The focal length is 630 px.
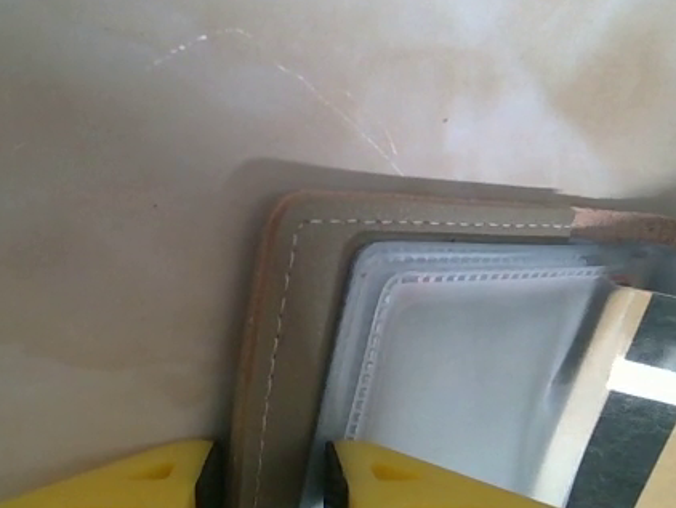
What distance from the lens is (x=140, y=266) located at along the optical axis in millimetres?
75

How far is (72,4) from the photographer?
60 millimetres

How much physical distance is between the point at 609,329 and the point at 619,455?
26mm

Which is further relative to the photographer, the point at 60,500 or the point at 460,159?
the point at 460,159

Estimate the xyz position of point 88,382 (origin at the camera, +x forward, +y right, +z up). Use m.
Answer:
(0.076, -0.031, -0.016)

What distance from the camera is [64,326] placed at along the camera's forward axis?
0.07 meters

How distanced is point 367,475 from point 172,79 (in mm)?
53

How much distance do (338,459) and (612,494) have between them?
7.5 centimetres

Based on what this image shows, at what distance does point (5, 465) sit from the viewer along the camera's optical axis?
2.92 inches

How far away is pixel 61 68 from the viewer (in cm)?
6.2

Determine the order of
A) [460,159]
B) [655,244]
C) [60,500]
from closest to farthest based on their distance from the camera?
[60,500], [460,159], [655,244]

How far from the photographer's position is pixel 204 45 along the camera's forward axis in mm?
69

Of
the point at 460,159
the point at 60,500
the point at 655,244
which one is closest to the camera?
the point at 60,500

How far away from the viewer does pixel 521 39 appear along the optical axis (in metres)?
0.10

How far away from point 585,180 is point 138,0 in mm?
83

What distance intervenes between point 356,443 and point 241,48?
5.4 centimetres

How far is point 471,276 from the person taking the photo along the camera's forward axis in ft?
0.33

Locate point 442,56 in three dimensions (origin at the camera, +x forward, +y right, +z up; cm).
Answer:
(8.8, 1.4, 2.7)

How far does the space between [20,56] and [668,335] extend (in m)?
0.12

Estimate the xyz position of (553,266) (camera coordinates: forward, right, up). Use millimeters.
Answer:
(109, 36, -2)

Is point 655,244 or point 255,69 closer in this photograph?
point 255,69

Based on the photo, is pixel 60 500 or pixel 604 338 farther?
pixel 604 338

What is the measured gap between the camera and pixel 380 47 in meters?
0.08
